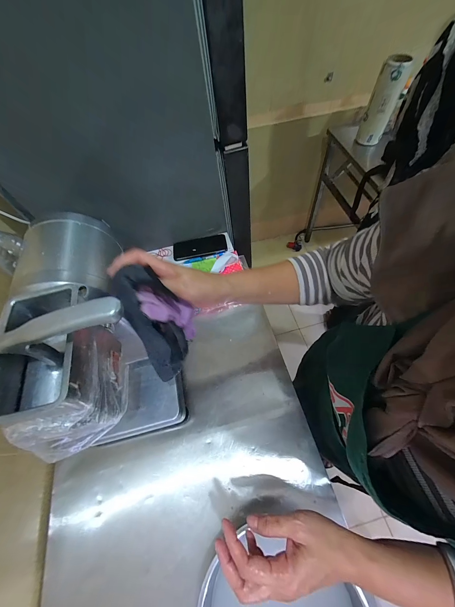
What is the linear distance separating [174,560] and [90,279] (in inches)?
21.63

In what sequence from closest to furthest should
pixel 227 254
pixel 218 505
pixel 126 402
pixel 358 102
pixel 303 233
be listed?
1. pixel 126 402
2. pixel 218 505
3. pixel 227 254
4. pixel 358 102
5. pixel 303 233

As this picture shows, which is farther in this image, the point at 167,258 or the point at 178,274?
the point at 167,258

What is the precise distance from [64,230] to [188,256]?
0.33 meters

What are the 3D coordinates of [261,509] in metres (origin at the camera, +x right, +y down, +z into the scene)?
(0.070, 0.426, 0.484)

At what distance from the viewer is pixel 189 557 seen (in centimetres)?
45.0

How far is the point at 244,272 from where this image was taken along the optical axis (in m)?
0.35

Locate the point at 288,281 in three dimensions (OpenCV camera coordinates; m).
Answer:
(0.097, -0.035, 0.373)

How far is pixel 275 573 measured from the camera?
24.0cm

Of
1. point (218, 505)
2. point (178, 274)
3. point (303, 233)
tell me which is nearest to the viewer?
point (178, 274)

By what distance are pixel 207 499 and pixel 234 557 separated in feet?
0.90

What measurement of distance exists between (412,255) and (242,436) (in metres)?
0.50

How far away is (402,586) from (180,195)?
2.662ft

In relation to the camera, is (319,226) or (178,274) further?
(319,226)

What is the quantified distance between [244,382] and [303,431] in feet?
0.56

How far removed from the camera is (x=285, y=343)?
53.41 inches

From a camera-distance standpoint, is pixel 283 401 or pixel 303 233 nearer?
pixel 283 401

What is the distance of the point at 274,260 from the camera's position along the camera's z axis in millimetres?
1638

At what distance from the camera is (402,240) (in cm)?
21.8

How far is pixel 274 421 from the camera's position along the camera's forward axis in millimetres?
553

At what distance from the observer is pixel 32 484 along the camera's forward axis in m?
0.49

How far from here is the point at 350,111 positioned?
1.17m

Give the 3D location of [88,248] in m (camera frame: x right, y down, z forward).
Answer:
(-0.267, -0.106, 0.451)
